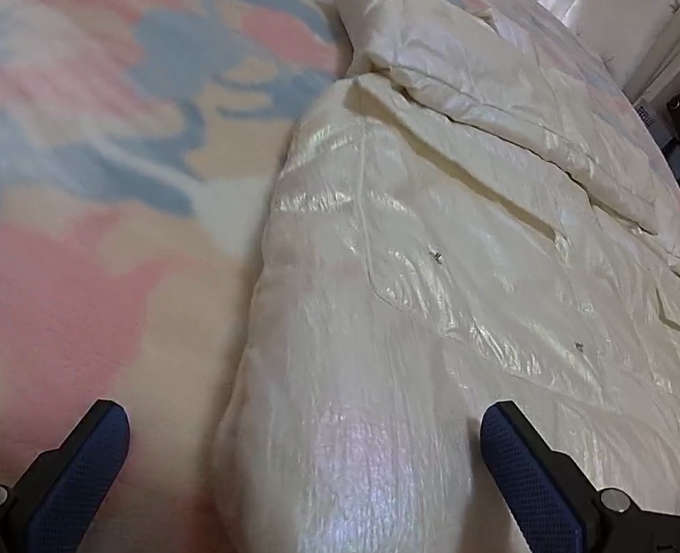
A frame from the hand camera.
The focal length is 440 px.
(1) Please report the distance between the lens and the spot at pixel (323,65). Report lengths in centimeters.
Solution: 32.0 centimeters
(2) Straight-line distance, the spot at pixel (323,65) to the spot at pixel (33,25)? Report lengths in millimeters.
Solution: 222 millimeters
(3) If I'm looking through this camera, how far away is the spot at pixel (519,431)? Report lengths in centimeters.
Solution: 10.1 centimeters
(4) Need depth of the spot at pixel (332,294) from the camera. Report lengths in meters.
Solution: 0.145 meters
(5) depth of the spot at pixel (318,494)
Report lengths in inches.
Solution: 3.9 inches
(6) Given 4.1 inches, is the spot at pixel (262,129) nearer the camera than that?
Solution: no
